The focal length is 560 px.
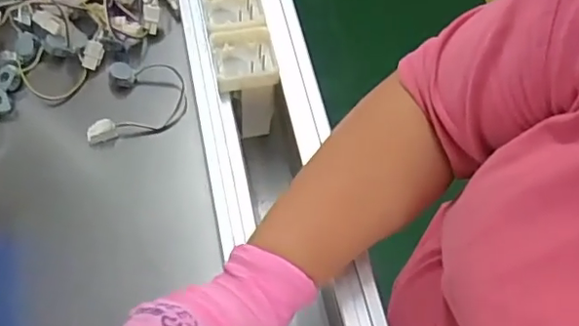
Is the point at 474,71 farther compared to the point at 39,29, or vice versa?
the point at 39,29

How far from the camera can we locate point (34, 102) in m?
0.65

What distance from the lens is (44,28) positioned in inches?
25.63

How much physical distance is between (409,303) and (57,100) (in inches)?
17.75

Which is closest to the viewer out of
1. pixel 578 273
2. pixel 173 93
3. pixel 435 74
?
pixel 578 273

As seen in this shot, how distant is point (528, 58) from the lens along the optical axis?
260 mm

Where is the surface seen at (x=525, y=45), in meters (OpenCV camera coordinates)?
(0.110, -0.055, 0.261)

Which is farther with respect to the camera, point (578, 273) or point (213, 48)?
point (213, 48)

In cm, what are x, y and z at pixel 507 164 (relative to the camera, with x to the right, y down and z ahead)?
(10.4, 0.1, 26.7)

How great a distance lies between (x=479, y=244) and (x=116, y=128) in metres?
0.44

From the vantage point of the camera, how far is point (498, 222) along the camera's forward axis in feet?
0.84

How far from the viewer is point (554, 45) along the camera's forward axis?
0.25m

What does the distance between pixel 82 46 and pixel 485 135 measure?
0.51 m

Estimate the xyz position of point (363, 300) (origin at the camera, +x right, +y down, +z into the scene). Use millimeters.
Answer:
(51, 96, 390)

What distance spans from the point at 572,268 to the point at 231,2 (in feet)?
1.25

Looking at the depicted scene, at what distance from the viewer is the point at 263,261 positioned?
322mm

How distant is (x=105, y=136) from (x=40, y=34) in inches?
6.43

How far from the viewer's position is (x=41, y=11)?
25.45 inches

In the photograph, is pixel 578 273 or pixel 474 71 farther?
pixel 474 71

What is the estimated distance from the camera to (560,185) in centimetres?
22.4

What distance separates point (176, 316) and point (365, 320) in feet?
0.52

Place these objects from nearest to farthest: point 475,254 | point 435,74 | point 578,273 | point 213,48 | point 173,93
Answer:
1. point 578,273
2. point 475,254
3. point 435,74
4. point 213,48
5. point 173,93

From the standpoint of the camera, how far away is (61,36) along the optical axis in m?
0.65
